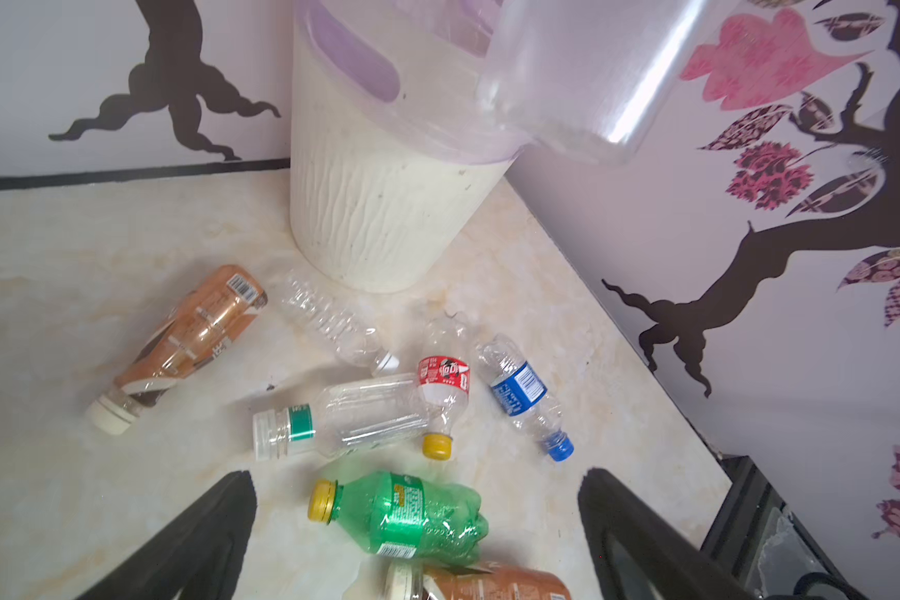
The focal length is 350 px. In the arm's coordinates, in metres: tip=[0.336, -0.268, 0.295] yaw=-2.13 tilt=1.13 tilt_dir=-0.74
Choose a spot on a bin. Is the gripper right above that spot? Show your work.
Bin: at (374, 215)
Where the gripper would land: (301, 545)
Offset right in the image ~ 0.012 m
Offset up in the image ~ 0.249 m
Image right, in the arm's axes = (cos(yaw), sin(yaw)) = (cos(-2.13), sin(-2.13)) = (-0.531, -0.848)
Image up, in the arm's axes = (-sin(yaw), cos(yaw)) = (0.848, -0.531)
Move = offset right * image right + offset up * image up = 0.012 * (-0.531, -0.848) + 0.249 * (0.848, -0.531) = (0.205, -0.142) m
Target = tip + move = (0.336, -0.268) + (0.205, -0.142) = (0.541, -0.410) m
Length of the move = sqrt(0.205**2 + (-0.142)**2) = 0.249 m
Lined up (within 0.02 m)? 0.249 >= 0.02, so no
